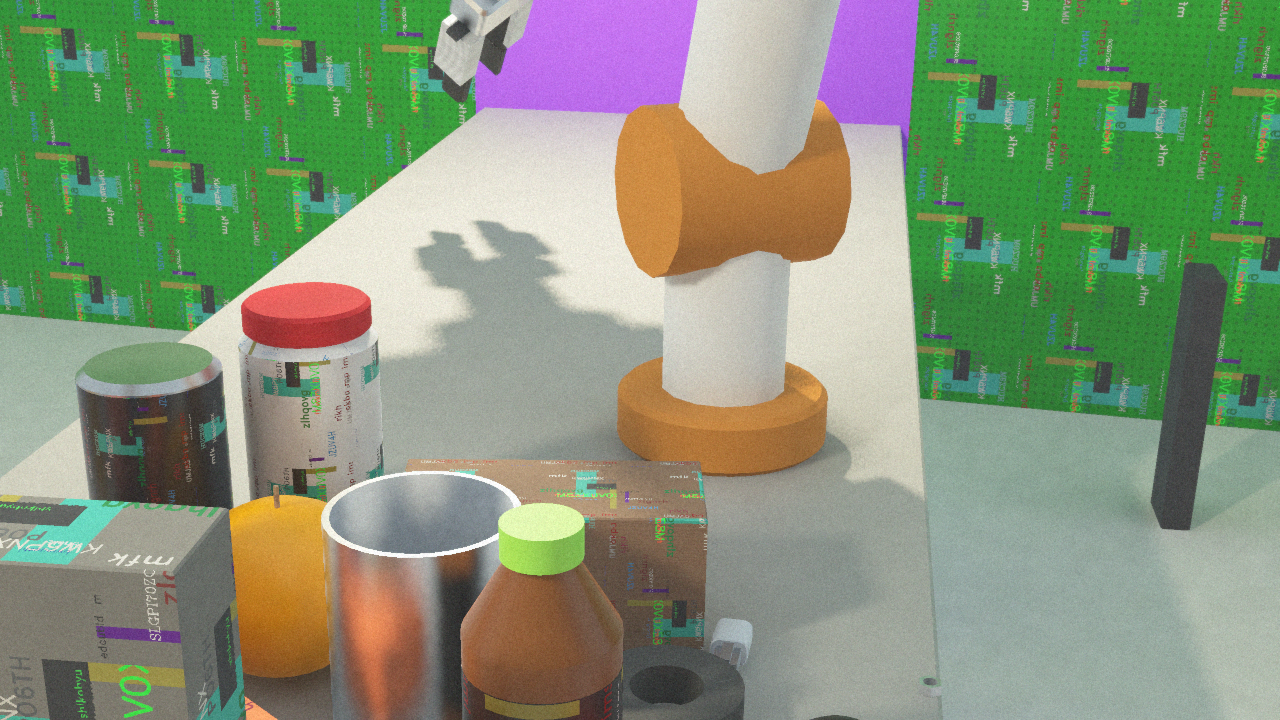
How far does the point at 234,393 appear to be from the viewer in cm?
101.4

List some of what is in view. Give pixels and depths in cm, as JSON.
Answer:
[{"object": "bottle", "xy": [542, 628], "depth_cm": 52.3}, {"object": "mug", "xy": [406, 595], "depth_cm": 58.3}]

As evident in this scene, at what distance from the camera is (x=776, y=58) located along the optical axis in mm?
812

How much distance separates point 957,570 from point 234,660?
82.87 inches

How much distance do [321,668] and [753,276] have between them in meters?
0.345

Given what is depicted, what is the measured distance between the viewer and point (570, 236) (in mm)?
1394

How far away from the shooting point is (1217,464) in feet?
9.425

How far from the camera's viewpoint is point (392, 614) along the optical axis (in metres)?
0.587

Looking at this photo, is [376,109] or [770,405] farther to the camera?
[376,109]

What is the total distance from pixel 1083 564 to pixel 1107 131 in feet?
2.935

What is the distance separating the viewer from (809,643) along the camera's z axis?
724 mm

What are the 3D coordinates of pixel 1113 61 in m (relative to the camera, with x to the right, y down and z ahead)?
(0.888, -0.560, 2.867)

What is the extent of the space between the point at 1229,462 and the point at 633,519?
2467mm

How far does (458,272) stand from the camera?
1.282m

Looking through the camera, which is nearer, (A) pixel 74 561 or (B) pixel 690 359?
(A) pixel 74 561

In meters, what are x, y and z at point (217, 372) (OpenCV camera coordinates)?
(-0.198, 0.006, 0.717)

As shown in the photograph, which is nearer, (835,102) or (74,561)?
(74,561)

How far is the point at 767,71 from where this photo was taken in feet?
2.680
